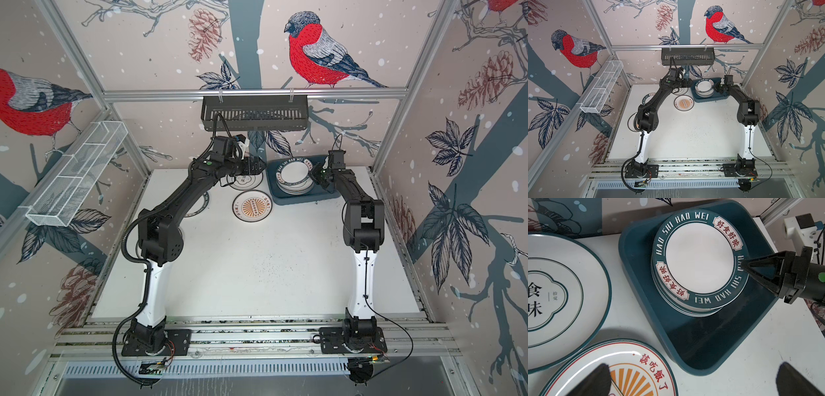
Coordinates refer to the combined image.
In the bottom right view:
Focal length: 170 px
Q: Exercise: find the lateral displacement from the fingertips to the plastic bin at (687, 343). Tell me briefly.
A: Estimate: 0.6 centimetres left.
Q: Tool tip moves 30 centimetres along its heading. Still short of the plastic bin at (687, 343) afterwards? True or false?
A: False
